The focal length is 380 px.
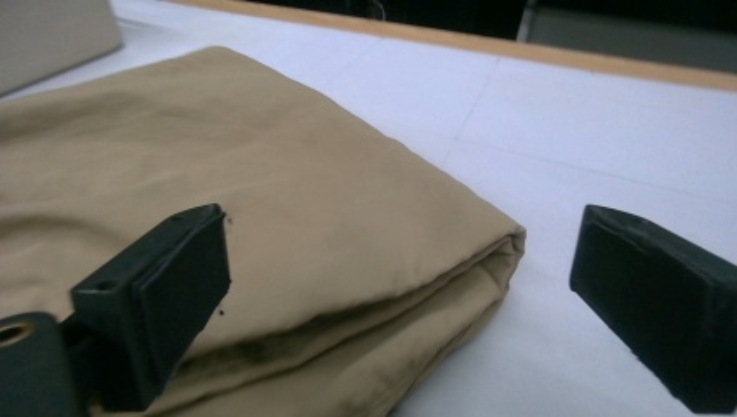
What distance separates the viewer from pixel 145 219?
0.18m

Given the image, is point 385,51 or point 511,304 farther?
point 385,51

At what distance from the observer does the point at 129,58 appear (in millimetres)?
357

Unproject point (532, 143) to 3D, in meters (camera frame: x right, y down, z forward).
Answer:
(0.110, -0.043, 0.252)

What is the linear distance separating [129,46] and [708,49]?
5.590 ft

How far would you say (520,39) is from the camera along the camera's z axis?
1.45 m

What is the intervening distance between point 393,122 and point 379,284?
0.16 meters

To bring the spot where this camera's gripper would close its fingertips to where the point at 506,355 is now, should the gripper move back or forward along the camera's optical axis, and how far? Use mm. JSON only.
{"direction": "forward", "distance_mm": 34}

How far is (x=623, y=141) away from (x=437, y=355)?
0.21m

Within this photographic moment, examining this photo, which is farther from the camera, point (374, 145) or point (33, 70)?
point (33, 70)

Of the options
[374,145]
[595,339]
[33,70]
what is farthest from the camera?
[33,70]

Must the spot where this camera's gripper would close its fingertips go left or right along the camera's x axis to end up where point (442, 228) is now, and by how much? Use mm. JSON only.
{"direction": "right", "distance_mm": 23}

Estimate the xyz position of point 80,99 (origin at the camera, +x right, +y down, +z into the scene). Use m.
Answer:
(-0.189, -0.071, 0.247)

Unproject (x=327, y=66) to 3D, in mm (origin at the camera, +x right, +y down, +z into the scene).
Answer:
(-36, -127, 340)

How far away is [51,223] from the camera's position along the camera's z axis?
0.18 m

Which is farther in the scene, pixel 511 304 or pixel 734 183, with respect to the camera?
pixel 734 183

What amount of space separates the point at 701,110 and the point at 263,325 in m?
0.34

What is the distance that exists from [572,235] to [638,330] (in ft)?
0.42

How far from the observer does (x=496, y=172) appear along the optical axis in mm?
228

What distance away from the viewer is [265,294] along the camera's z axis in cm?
13.7

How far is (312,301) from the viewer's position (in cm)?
13.2

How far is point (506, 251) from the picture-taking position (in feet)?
0.53

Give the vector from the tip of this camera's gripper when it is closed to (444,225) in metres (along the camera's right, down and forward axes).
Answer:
(0.024, 0.001, 0.049)

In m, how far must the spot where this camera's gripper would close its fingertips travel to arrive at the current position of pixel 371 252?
0.04

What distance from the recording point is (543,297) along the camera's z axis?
0.17 metres

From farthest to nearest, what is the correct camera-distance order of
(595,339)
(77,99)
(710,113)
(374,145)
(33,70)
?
(33,70)
(710,113)
(77,99)
(374,145)
(595,339)

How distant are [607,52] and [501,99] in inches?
56.97
